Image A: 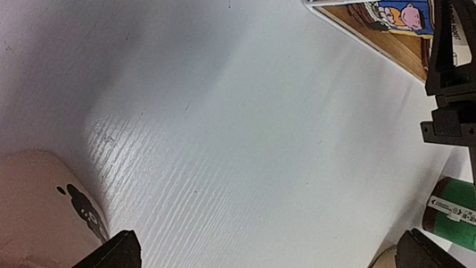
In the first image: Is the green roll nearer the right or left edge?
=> Right.
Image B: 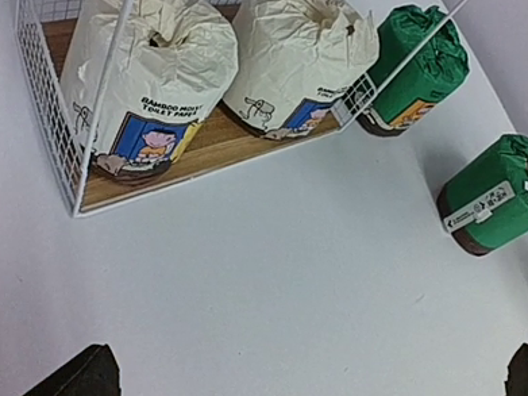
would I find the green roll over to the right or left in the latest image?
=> Right.
